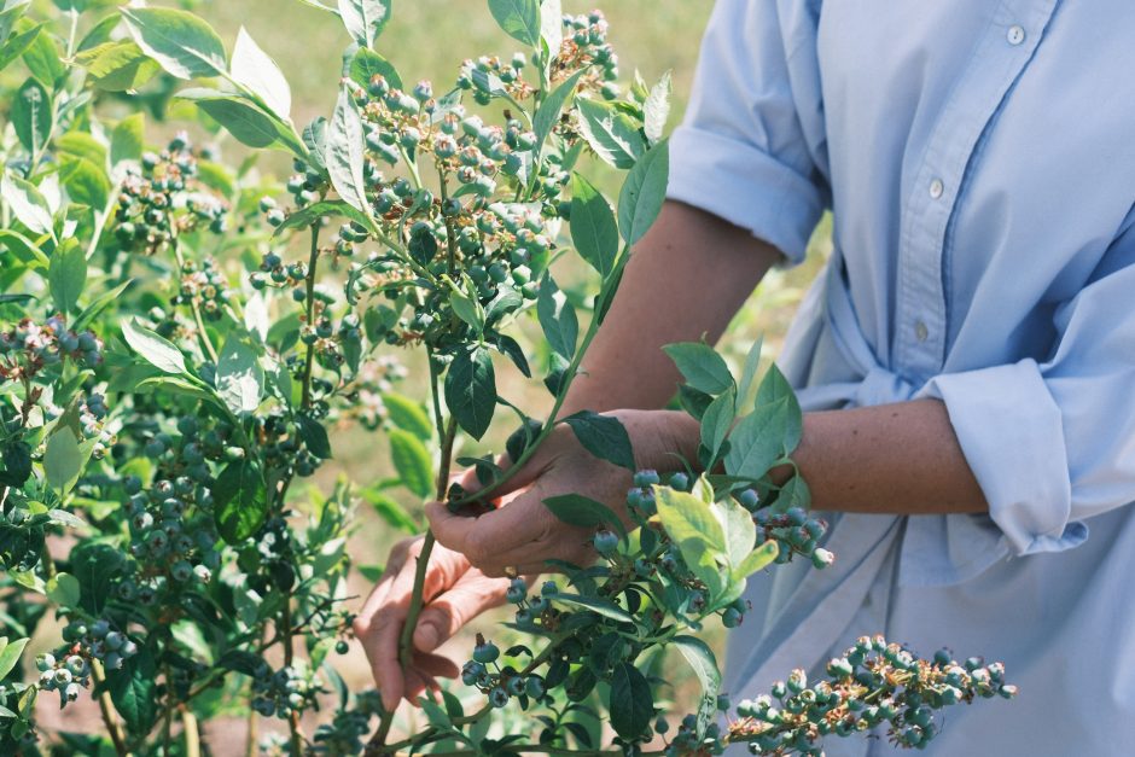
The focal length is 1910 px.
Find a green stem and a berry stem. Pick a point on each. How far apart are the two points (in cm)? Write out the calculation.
Green stem: pixel (559, 396), depth ≈ 115.8 cm
Berry stem: pixel (310, 318), depth ≈ 124.7 cm
Offset across the image ≈ 17.1 cm
Depth offset = 124.7 − 115.8 = 8.9 cm
Straight-line distance = √(offset across the image² + depth offset²) = √(17.1² + 8.9²) = 19.3 cm
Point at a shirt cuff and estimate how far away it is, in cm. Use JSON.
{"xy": [1014, 452], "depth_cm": 127.3}
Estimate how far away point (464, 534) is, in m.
1.21
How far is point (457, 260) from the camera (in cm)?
113.0
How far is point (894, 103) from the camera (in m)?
1.39
